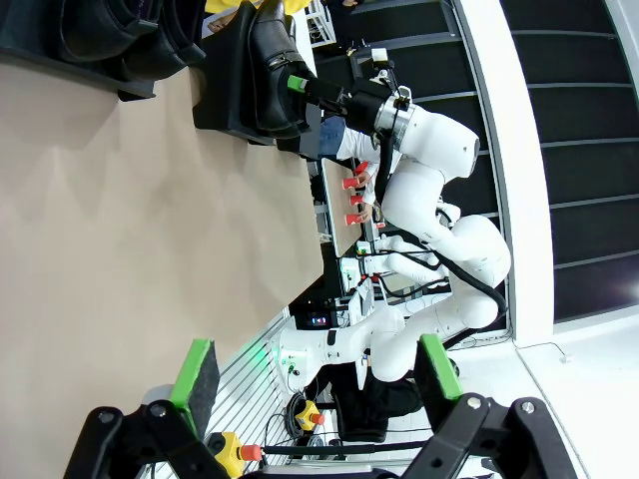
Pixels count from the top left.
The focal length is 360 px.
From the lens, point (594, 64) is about 3.23 metres away.
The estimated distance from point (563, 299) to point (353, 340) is 4.23 metres.
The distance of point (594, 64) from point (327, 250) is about 4.33 metres.
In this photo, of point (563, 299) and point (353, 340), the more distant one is point (563, 299).
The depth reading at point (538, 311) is 3.94 metres.
